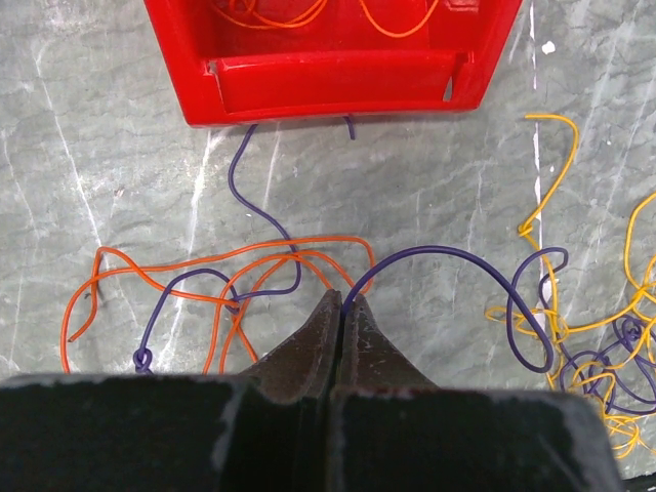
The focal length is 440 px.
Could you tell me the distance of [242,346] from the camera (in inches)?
8.55

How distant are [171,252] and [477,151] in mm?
155

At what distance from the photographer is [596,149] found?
0.735ft

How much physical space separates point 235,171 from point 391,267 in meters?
0.09

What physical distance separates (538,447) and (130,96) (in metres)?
0.21

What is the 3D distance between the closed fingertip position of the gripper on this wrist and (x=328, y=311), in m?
0.03

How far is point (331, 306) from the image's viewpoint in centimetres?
12.6

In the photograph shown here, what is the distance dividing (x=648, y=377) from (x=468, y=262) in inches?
5.48

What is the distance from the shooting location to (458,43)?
167 millimetres

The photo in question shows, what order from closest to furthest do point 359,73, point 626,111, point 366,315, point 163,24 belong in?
1. point 366,315
2. point 163,24
3. point 359,73
4. point 626,111

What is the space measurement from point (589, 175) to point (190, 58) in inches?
7.96

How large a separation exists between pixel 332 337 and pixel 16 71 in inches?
7.16

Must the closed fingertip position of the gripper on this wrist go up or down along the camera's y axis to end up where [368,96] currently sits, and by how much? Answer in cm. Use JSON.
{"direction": "up", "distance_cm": 7.7}

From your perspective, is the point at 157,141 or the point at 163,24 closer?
the point at 163,24

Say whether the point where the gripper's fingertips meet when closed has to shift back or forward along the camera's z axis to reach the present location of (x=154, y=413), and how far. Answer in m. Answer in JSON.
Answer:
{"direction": "back", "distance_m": 0.115}

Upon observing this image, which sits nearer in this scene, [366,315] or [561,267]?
[366,315]

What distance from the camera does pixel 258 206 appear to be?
0.21 metres

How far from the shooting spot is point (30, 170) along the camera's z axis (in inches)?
7.76

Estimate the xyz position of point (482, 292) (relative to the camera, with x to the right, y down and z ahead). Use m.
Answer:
(0.082, 0.025, 0.227)

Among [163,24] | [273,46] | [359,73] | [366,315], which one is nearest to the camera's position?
[366,315]

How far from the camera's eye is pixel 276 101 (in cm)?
16.9

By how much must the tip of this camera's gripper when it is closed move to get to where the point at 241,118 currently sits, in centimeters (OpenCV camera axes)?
(-4.0, -6.7, 2.4)

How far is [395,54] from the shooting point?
163mm

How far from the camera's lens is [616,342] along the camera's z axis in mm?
241

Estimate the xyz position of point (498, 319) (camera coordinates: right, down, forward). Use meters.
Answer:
(0.092, 0.039, 0.230)

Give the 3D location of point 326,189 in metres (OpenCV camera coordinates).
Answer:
(0.000, -0.027, 0.212)

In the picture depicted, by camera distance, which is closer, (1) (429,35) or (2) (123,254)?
(1) (429,35)
